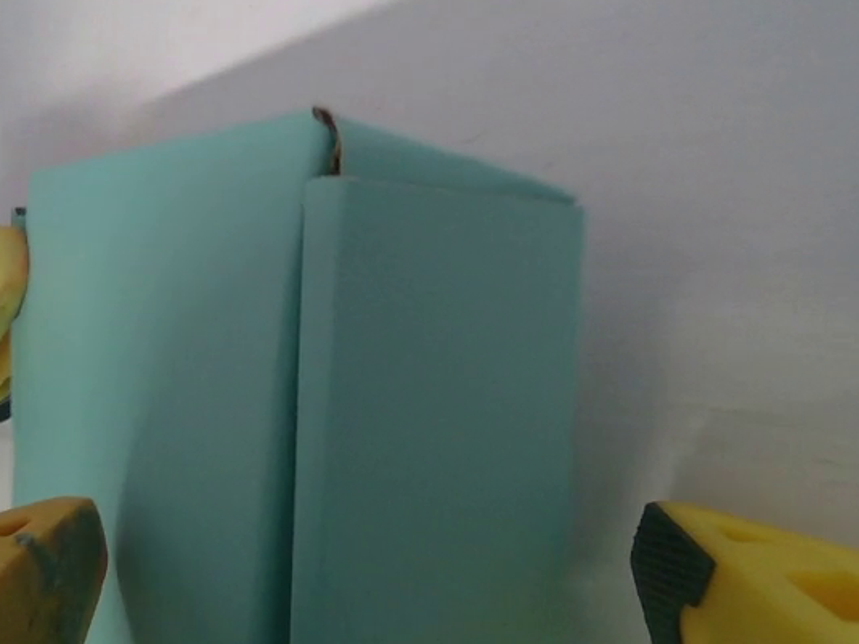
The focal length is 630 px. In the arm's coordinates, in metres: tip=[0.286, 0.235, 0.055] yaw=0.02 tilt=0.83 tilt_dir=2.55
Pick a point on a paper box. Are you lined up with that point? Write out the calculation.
Paper box: pixel (329, 395)
Spot straight below the gripper: (371, 538)
Error right in the image ≈ 0.013 m, ignoring height (the point only appears left of the landing spot because of the viewpoint)
Error up in the image ≈ 0.025 m
Image right, in the arm's axes = (cos(yaw), sin(yaw)) = (cos(0.02), sin(0.02)) = (1.000, 0.020)
Image up, in the arm's axes = (-sin(yaw), cos(yaw)) = (-0.020, 1.000)
Move = error right × image right + error up × image up = 0.013 × (1.000, 0.020) + 0.025 × (-0.020, 1.000) = (0.012, 0.025) m
Target = tip + move = (0.286, 0.235) + (0.012, 0.025) = (0.298, 0.260) m
Distance to move = √(0.012² + 0.025²) = 0.028 m
Lined up (within 0.02 m)? 0.028 ≥ 0.02, so no
